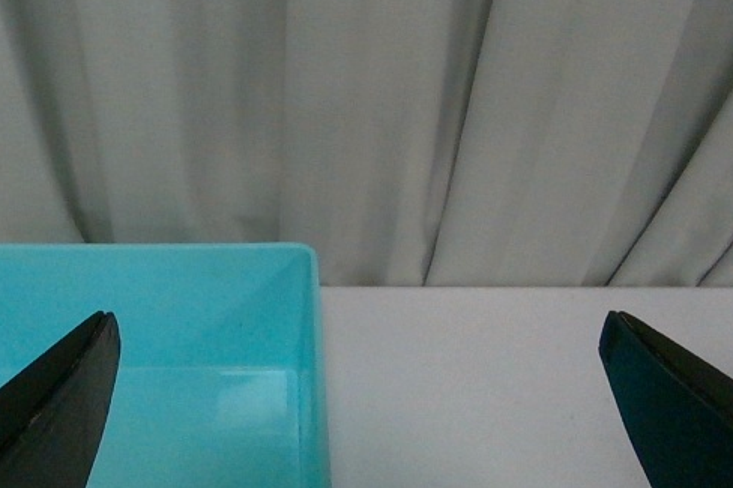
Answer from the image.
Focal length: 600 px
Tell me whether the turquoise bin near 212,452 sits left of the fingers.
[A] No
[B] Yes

[B] Yes

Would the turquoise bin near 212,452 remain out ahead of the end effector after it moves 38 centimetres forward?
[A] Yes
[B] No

[B] No

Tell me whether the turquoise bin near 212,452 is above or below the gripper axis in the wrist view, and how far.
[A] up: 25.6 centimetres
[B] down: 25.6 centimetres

[B] down: 25.6 centimetres

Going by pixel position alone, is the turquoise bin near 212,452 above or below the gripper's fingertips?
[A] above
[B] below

[B] below

